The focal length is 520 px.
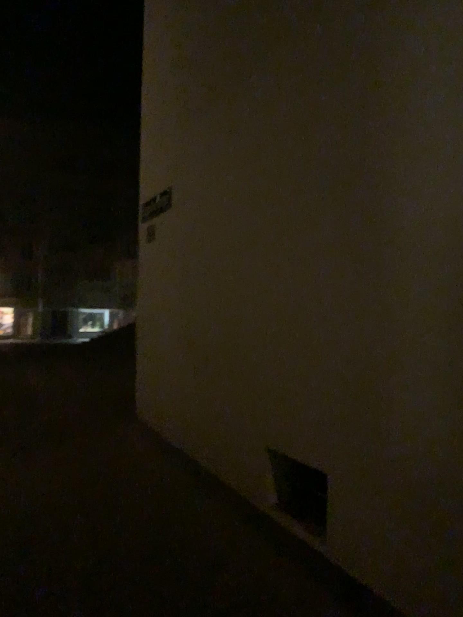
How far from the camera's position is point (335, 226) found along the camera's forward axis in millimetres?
2744

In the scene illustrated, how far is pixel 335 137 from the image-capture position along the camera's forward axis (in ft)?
9.03

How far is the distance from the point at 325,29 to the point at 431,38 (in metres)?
0.84

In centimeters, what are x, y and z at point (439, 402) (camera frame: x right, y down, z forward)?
(84, 41, 210)

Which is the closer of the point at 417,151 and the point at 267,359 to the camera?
the point at 417,151

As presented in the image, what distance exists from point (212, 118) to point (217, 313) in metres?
1.61

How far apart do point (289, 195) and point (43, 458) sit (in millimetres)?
3266

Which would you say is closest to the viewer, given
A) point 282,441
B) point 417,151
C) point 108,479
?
point 417,151

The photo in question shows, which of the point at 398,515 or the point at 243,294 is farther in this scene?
the point at 243,294

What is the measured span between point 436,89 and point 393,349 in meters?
1.12

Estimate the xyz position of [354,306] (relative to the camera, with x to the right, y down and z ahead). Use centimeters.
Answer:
(62, 2, 259)

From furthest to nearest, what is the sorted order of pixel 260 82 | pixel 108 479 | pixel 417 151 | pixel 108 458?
1. pixel 108 458
2. pixel 108 479
3. pixel 260 82
4. pixel 417 151

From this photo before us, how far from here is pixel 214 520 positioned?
3.44 metres

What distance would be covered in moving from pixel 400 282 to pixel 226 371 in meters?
1.84

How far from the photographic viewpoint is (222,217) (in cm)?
402

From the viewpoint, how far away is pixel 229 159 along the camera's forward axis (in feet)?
12.9

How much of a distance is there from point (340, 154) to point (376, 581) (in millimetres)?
2073

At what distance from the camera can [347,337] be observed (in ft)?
8.64

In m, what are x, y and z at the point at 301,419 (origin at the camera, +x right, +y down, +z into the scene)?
(0.41, 0.68, 2.99)

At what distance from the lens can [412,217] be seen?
2250 mm

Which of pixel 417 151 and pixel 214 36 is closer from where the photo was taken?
pixel 417 151

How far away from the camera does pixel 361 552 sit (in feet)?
8.06

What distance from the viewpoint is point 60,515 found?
137 inches
